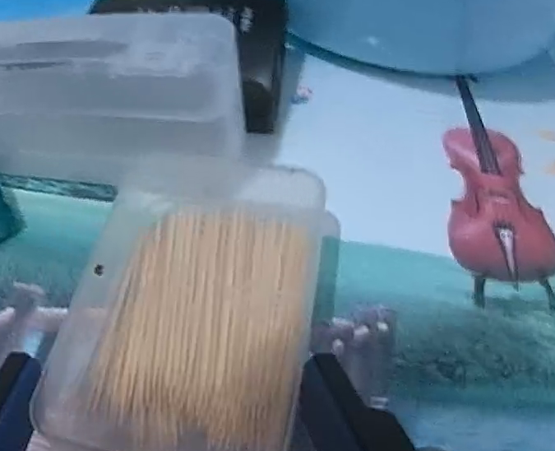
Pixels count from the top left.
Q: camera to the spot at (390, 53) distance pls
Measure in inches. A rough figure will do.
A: 8 in
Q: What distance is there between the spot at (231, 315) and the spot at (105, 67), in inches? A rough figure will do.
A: 3 in
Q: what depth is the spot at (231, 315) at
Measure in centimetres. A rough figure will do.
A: 14 cm
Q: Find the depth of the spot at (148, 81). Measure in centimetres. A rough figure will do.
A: 14 cm
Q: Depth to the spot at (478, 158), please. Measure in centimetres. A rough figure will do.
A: 19 cm
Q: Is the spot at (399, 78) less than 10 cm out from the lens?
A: No
